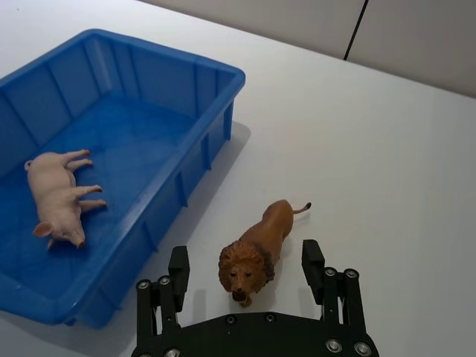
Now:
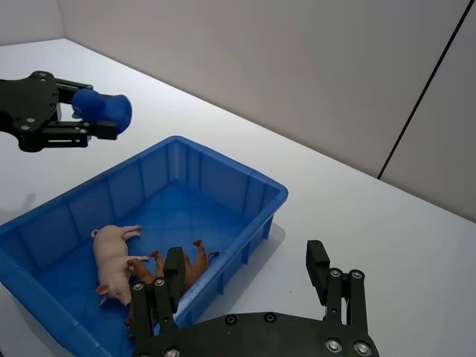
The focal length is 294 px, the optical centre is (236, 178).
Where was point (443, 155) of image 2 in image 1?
[415, 15]
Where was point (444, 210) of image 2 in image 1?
[415, 83]
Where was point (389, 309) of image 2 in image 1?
[371, 189]
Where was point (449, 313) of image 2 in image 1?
[429, 181]
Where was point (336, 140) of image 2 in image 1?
[294, 22]
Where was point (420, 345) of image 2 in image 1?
[405, 216]
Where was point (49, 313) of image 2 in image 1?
out of view
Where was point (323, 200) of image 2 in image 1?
[287, 90]
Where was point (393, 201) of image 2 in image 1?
[363, 80]
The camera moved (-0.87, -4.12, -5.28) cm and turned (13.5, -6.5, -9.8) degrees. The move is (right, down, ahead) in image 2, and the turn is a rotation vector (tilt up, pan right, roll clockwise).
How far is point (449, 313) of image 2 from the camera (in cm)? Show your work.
In image 1: (429, 181)
Lens distortion: small
Without the rotation = (429, 181) rotated by (-13.5, 6.5, 9.8) degrees = (481, 296)
Parallax in x = 481 − 449 = 32 px
Pixels from centre = 481 − 236 = 245 px
Depth = (focal length × move right − pixels from centre × move ahead) / parallax = (294 × (-0.87) − 245 × (-5.28)) / 32 = (-255.78 − (-1293.6)) / 32 = 1037.82 / 32 = 32.4 cm
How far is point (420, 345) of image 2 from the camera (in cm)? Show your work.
In image 1: (405, 216)
Lens distortion: small
Without the rotation = (405, 216) rotated by (-13.5, 6.5, 9.8) degrees = (451, 333)
Parallax in x = 451 − 420 = 31 px
Pixels from centre = 451 − 236 = 215 px
Depth = (focal length × move right − pixels from centre × move ahead) / parallax = (294 × (-0.87) − 215 × (-5.28)) / 31 = (-255.78 − (-1135.2)) / 31 = 879.42 / 31 = 28.4 cm
